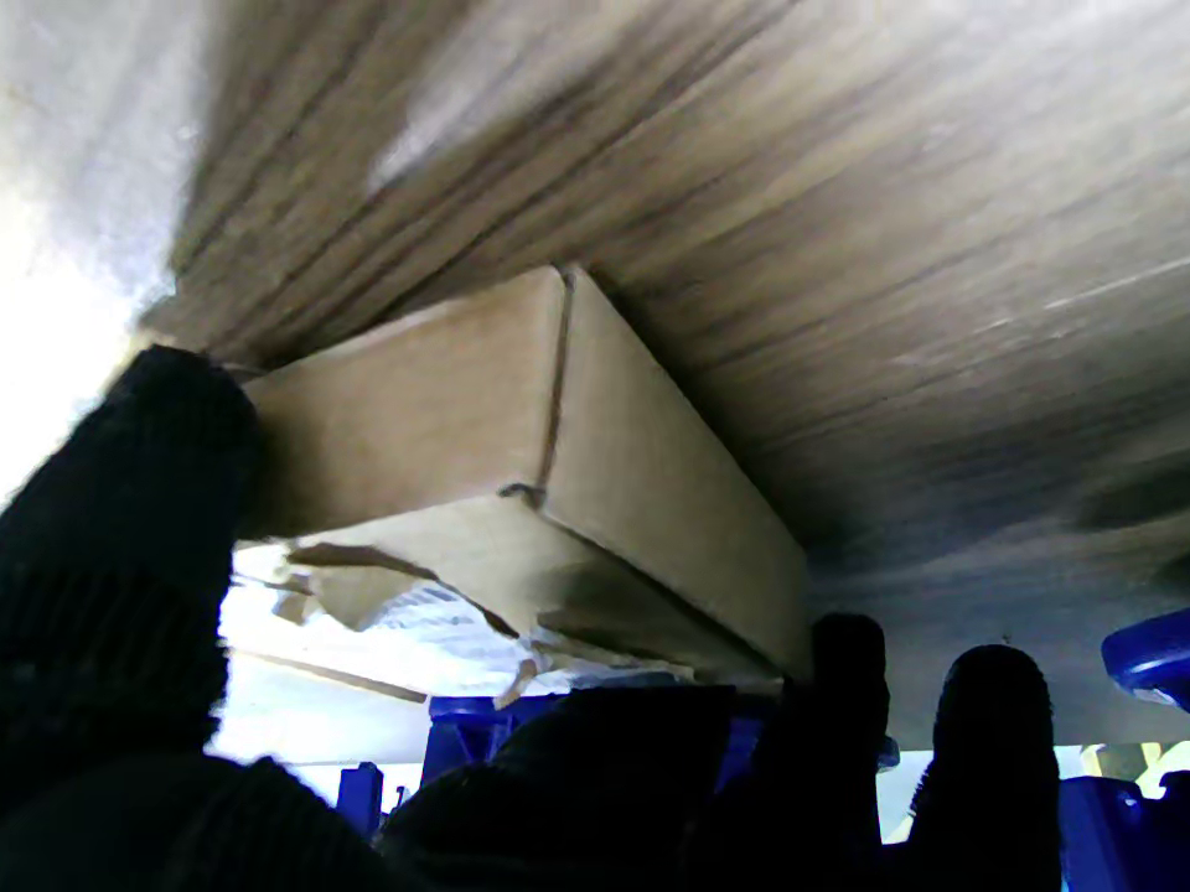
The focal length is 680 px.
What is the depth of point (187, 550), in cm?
6.8
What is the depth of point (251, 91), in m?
0.068
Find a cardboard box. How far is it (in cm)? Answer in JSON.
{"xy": [498, 454], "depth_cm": 6.7}
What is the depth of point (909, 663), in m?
0.213
